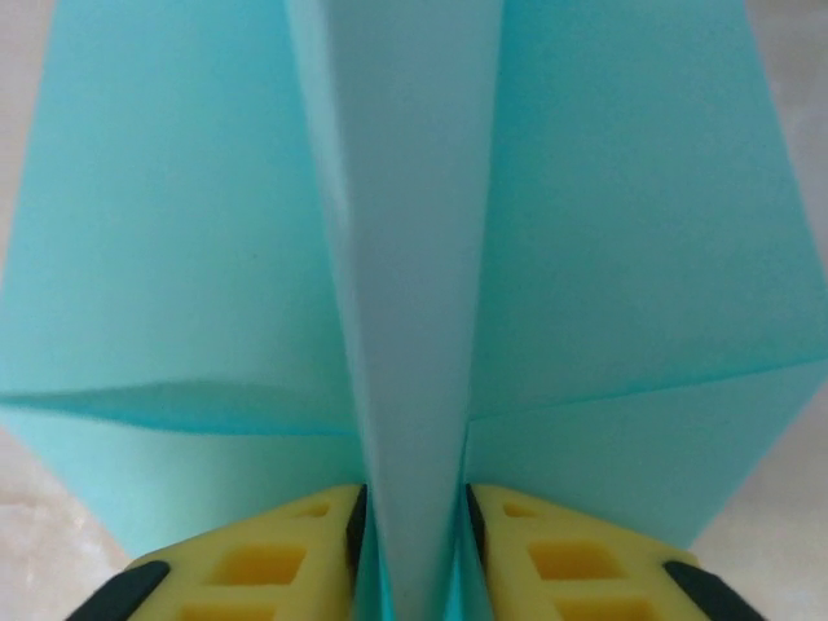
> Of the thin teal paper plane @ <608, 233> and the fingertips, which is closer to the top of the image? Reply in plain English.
The thin teal paper plane @ <608, 233> is closer to the top edge than the fingertips.
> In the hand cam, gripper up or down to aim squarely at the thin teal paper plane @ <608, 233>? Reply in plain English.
Needs to go up.
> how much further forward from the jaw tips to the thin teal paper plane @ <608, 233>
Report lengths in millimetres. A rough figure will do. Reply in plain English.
About 15 mm, forward only.
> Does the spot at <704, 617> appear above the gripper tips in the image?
No.
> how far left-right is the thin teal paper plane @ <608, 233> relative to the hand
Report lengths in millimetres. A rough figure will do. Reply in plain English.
I'd say 32 mm right.
